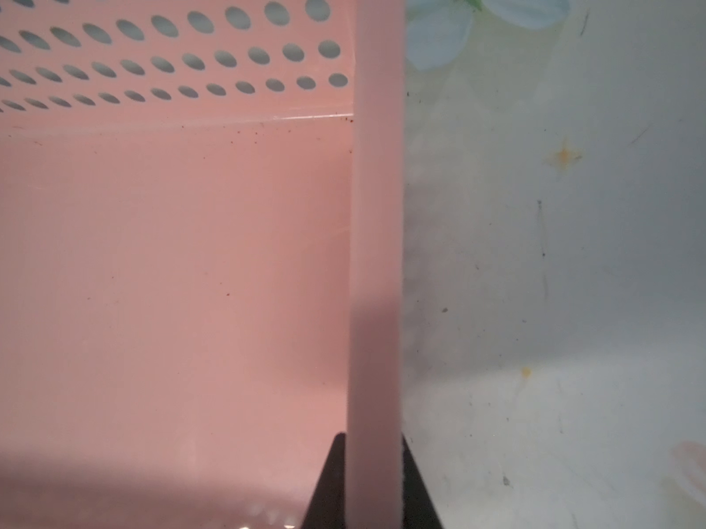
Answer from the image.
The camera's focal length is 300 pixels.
How far would I have to move to get from the surface at (104,138) to the surface at (272,52) in a straight line?
A: 11.8cm B: 43.0cm C: 22.5cm D: 82.2cm
Answer: A
What depth would a depth sensor at the camera report for the surface at (234,261)?
A: 30.4cm B: 15.1cm
Answer: B
Guess how far the surface at (228,372) is from the lens.
A: 60.3cm B: 14.3cm C: 123.6cm D: 29.4cm
Answer: B
Report the depth value at the surface at (530,347).
A: 13.7cm B: 23.4cm C: 8.0cm D: 40.0cm
Answer: A
